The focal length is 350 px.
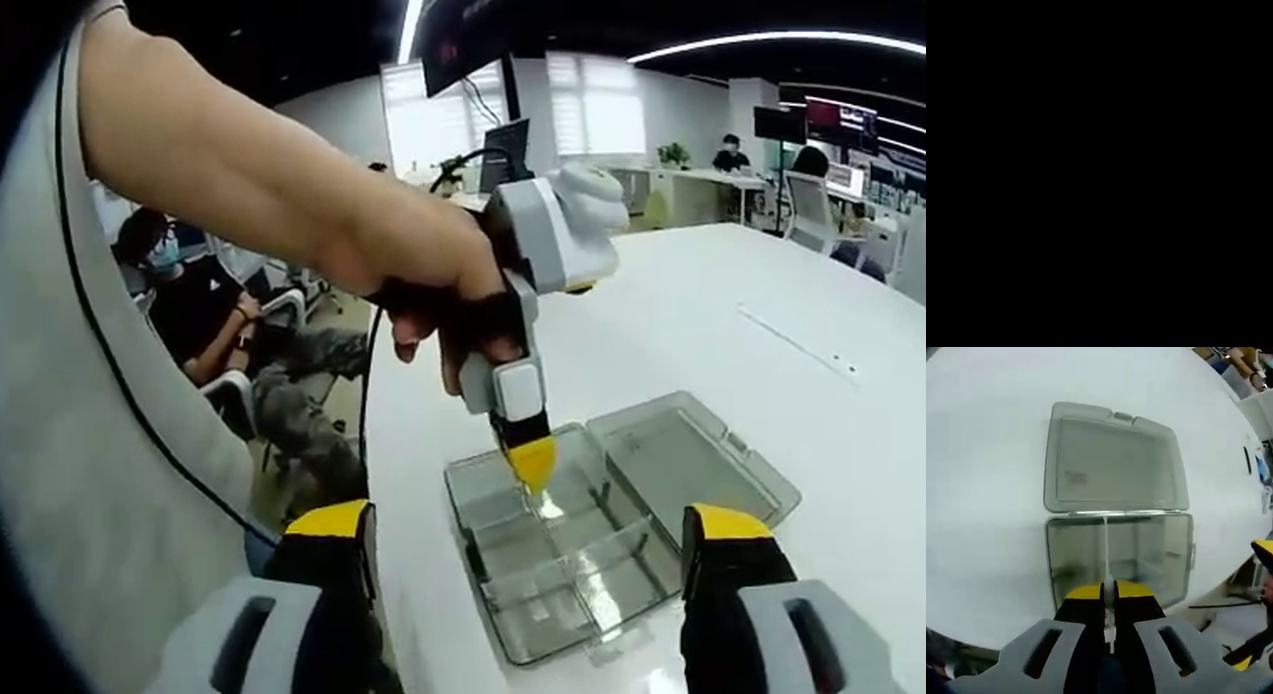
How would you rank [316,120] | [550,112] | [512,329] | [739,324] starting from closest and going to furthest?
[512,329]
[739,324]
[316,120]
[550,112]

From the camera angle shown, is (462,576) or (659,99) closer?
(462,576)

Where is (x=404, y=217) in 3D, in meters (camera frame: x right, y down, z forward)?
(-0.029, -0.061, 0.157)

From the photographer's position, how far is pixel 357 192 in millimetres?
151

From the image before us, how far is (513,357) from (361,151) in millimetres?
4509

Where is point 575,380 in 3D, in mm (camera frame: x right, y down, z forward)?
(130, 40, 392)

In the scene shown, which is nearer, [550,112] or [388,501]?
[388,501]

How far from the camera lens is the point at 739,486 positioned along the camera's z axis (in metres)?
0.200

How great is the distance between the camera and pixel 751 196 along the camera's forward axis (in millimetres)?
2779

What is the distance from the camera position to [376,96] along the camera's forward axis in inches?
136.59

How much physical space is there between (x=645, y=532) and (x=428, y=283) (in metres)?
0.204

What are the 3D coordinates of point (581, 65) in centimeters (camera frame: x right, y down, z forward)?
(143.6, -391.3, 353.4)

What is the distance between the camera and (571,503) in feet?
0.842

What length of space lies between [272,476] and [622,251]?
158.6 cm

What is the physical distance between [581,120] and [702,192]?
6.473 feet

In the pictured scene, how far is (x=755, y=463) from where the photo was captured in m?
0.201

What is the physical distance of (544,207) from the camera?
0.548 ft

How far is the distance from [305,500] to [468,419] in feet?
3.788

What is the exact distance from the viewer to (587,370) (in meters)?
0.404

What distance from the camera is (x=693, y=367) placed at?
14.15 inches

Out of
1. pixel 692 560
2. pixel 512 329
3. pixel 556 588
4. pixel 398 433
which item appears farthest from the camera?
pixel 398 433

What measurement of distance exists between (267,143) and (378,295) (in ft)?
0.351

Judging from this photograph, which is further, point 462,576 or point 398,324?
point 462,576
